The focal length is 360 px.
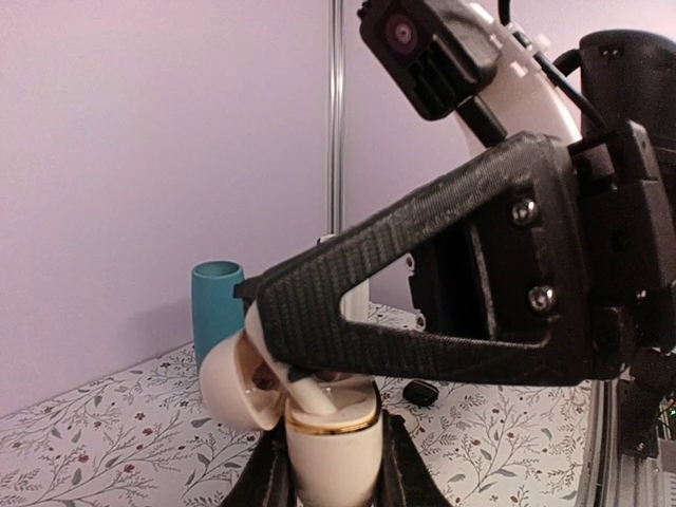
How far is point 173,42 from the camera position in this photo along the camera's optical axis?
533 millimetres

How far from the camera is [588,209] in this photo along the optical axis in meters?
0.082

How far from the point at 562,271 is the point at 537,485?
42.8 cm

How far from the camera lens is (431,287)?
0.340 feet

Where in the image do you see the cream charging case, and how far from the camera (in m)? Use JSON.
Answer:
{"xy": [327, 449], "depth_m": 0.064}

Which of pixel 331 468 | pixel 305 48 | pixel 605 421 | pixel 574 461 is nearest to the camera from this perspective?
pixel 331 468

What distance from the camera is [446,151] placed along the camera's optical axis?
0.748 m

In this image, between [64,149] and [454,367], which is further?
[64,149]

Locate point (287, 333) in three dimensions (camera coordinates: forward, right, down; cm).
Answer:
(6.8, -0.9, 1.6)

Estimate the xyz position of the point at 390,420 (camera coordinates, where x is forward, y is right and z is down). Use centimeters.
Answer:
(8.6, 1.5, 4.5)

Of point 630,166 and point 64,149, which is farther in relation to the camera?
point 64,149

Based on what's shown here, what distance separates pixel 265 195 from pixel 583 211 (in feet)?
2.429

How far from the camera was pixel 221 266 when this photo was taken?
19.31 inches

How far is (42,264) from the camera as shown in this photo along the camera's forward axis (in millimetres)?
431

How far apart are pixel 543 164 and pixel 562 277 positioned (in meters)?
0.029

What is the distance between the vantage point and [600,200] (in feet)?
0.259

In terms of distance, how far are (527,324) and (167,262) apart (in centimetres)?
64.2

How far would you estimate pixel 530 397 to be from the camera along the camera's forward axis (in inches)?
19.66
